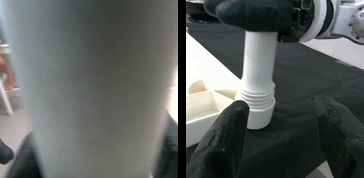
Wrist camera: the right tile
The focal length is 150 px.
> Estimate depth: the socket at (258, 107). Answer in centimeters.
20.8 cm
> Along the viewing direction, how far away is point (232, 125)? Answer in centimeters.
7.1 cm
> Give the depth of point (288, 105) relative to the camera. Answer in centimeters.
29.5 cm
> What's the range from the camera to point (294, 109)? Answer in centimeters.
28.4 cm
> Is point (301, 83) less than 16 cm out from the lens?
nope
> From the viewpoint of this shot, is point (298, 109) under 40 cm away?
yep
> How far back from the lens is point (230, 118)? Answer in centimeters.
7.4 cm
